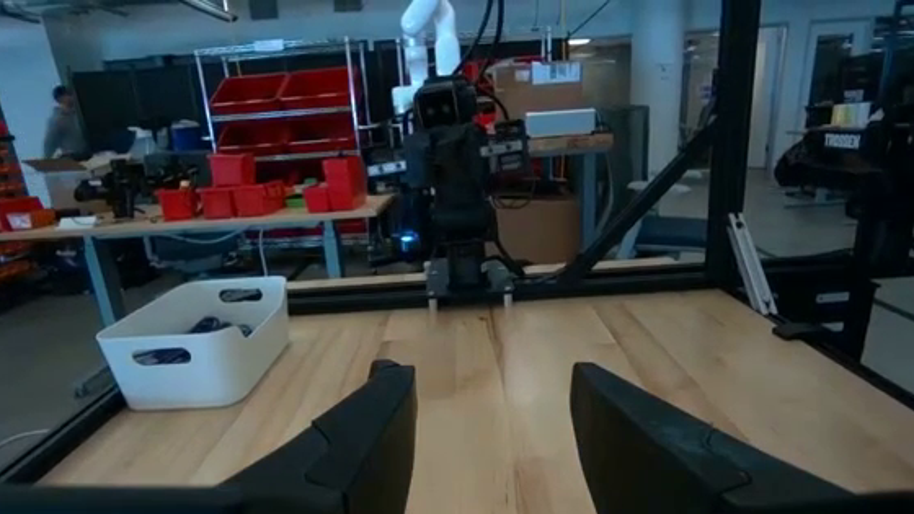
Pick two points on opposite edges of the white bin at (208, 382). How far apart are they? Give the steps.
Real size: about 19.8 cm
Opposite edges: (103, 353), (288, 336)
Size in the image = sqrt((288 - 103)^2 + (353 - 336)^2) = 186 px
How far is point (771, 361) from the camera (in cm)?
54.0
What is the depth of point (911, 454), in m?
0.390
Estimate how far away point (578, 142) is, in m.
2.205
